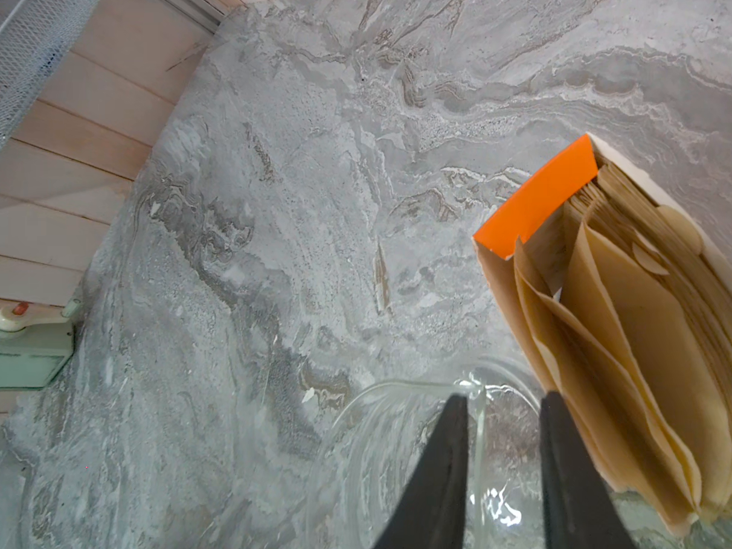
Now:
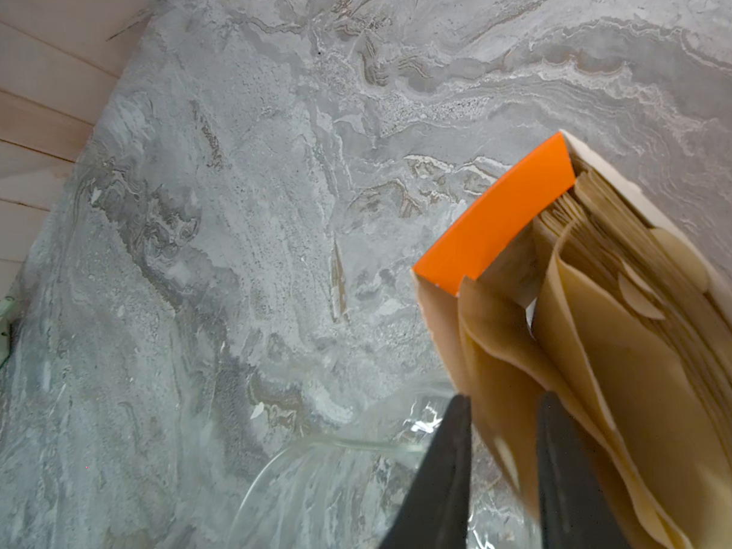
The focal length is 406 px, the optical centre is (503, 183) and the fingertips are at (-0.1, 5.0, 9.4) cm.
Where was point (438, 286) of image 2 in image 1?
[492, 251]
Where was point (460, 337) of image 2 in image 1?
[516, 287]
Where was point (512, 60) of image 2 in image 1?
[537, 83]
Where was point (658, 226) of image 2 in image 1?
[663, 204]
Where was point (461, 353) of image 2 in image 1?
[517, 303]
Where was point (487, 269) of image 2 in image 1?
[530, 240]
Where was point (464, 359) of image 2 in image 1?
[521, 308]
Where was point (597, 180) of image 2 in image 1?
[614, 171]
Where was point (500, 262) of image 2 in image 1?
[536, 242]
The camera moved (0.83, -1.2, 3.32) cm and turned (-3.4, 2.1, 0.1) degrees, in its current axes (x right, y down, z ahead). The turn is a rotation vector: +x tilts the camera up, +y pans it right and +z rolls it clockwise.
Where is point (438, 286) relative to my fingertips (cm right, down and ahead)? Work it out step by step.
Match in image 1: (492, 251)
Lens distortion: small
With the camera's turn undone = (492, 251) rotated by (3.4, -2.1, -0.1) degrees = (477, 227)
Disparity in y = 227 - 286 = -59 px
Pixels from centre = 227 - 183 = 44 px
Depth = (focal length * move down - pixels from centre * move ahead) / disparity = (406 * (-1.2) - 44 * 3.32) / (-59) = (-487.2 - 146.08) / (-59) = -633.28 / (-59) = 10.7 cm
Right of the camera: about -1.7 cm
Down from the camera: about 2.5 cm
From the fingertips = (right, down, depth) - fingertips = (-1.7, 2.5, 10.7) - (-0.1, 5.0, 9.4) = (-1.6, -2.5, 1.3) cm
Would closing now pinch that exact spot? no
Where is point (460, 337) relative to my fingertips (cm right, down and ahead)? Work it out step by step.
Match in image 1: (516, 287)
Lens distortion: small
With the camera's turn undone = (516, 287) rotated by (3.4, -2.1, -0.1) degrees = (501, 262)
Disparity in y = 262 - 337 = -75 px
Pixels from centre = 262 - 183 = 79 px
Depth = (focal length * move down - pixels from centre * move ahead) / disparity = (406 * (-1.2) - 79 * 3.32) / (-75) = (-487.2 - 262.28) / (-75) = -749.48 / (-75) = 10.0 cm
Right of the camera: about -1.1 cm
Down from the camera: about 3.5 cm
From the fingertips = (right, down, depth) - fingertips = (-1.1, 3.5, 10.0) - (-0.1, 5.0, 9.4) = (-1.0, -1.5, 0.6) cm
Would closing now pinch that exact spot? maybe
